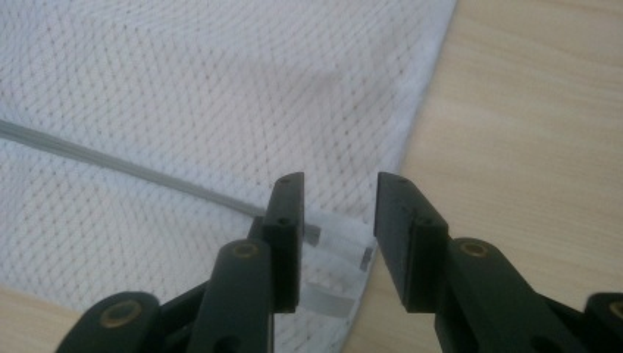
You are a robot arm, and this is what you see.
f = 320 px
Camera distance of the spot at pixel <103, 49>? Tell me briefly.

Seen from the camera, the spot at pixel <103, 49> lies at a depth of 18.2 cm.

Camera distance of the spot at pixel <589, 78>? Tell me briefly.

Seen from the camera, the spot at pixel <589, 78> lies at a depth of 15.7 cm.

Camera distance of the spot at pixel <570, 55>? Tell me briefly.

Seen from the camera, the spot at pixel <570, 55> lies at a depth of 15.8 cm.

